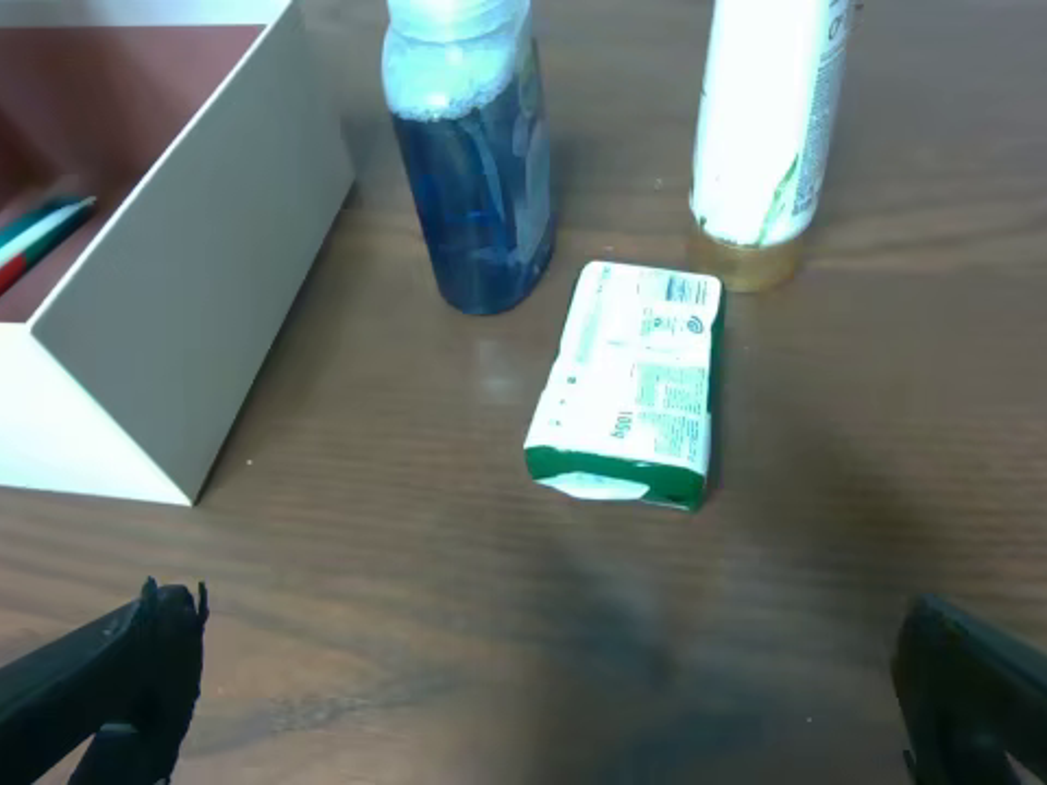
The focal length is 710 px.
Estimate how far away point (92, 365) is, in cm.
19.8
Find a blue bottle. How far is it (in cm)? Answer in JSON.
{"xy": [465, 97], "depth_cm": 22.0}
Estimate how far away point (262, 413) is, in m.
0.27
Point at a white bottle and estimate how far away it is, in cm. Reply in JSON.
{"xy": [775, 66], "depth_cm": 21.8}
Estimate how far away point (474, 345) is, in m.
0.28
